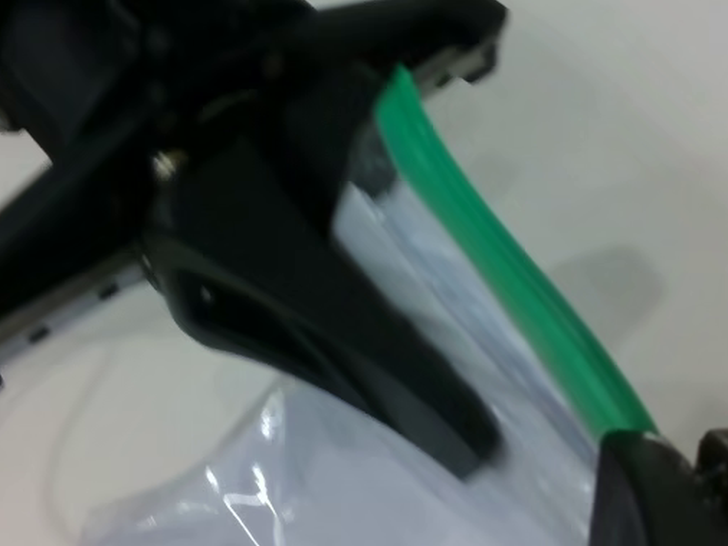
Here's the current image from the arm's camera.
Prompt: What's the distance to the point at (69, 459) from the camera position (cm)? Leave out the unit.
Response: 32.8

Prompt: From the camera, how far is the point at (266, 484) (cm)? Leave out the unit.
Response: 28.2

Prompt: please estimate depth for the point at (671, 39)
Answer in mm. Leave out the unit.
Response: 352

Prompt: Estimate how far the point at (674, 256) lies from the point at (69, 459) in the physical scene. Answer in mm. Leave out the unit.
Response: 226

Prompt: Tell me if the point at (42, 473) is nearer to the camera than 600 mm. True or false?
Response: true

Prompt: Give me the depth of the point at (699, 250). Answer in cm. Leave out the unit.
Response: 28.0

